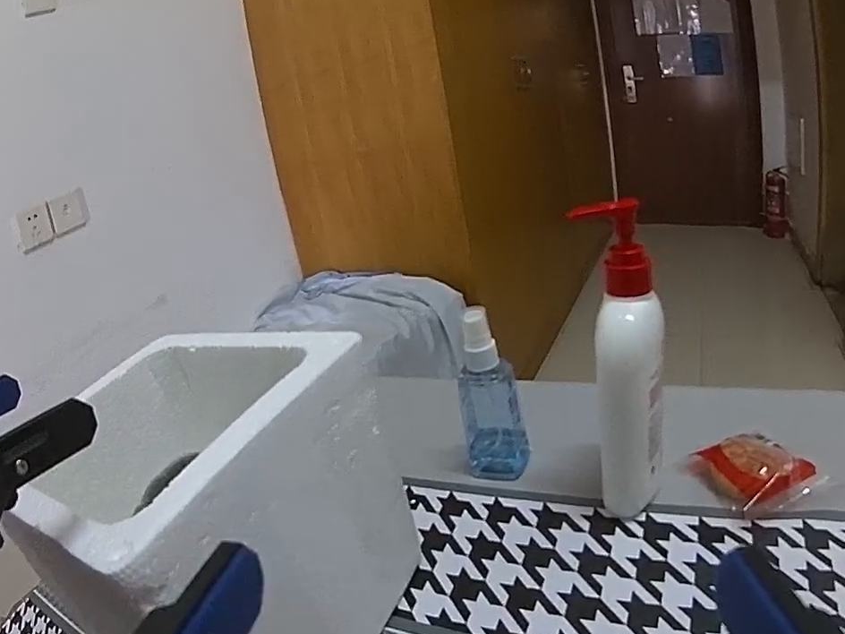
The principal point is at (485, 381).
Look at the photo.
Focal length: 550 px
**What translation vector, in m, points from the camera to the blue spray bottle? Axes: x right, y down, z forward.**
(0.008, 0.046, 0.401)

